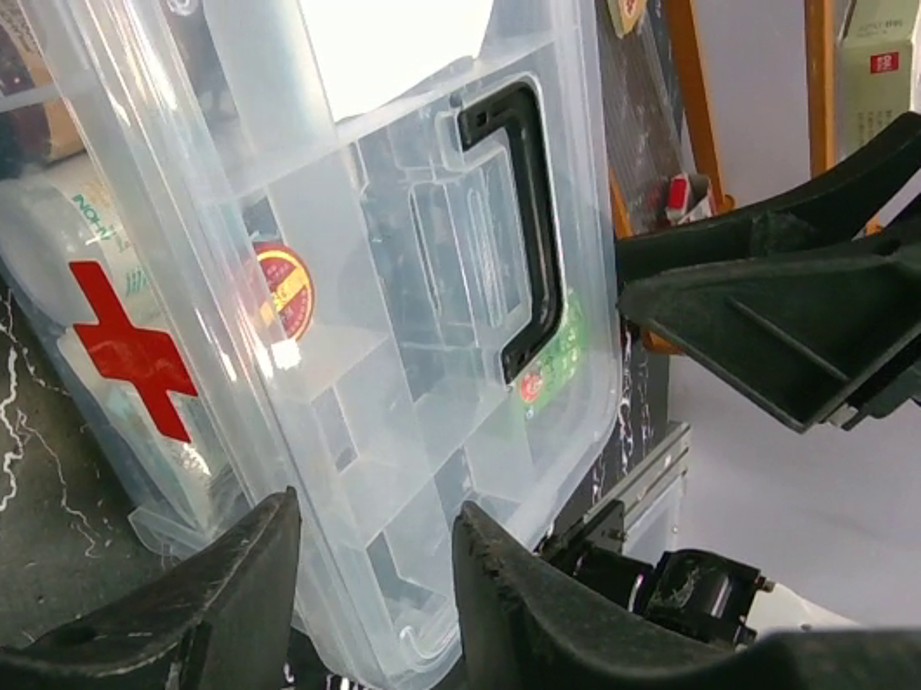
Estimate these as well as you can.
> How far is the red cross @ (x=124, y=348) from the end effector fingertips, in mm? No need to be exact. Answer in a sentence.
The distance separating the red cross @ (x=124, y=348) from the fingertips is 93 mm.
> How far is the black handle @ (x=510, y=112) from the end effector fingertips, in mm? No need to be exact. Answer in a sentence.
The distance separating the black handle @ (x=510, y=112) from the fingertips is 113 mm.
